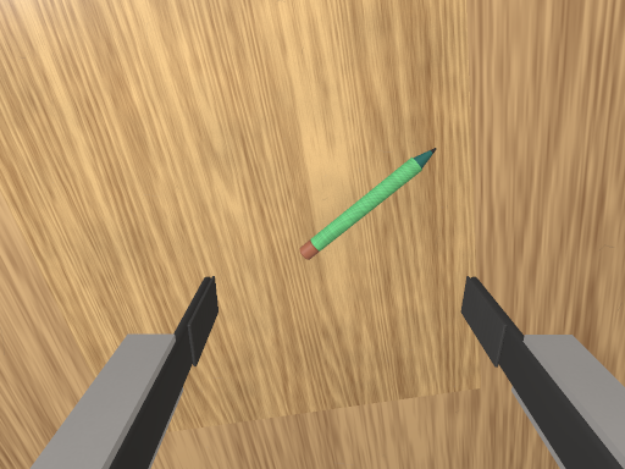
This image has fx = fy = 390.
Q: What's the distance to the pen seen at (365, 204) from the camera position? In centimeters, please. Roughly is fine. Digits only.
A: 26
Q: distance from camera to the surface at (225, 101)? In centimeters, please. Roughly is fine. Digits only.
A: 24
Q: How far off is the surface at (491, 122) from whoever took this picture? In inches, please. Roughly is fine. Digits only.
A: 10
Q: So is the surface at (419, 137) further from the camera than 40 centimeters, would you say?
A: No.
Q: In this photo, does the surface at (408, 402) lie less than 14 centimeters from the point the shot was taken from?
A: No.
